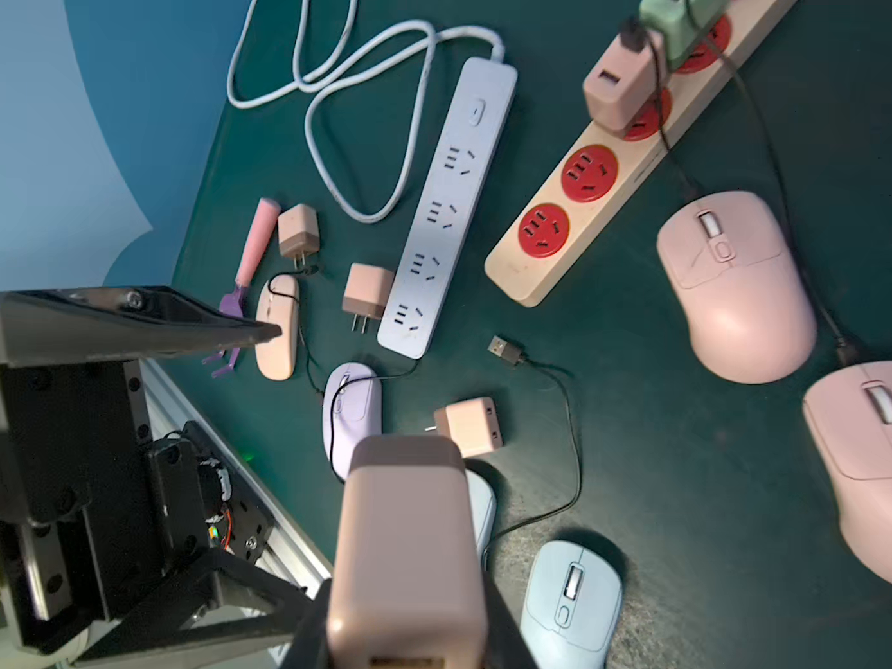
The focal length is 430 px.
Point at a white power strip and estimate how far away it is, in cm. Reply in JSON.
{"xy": [476, 116], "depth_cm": 34.5}
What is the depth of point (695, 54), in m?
0.26
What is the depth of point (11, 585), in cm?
14.7
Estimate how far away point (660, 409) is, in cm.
29.3
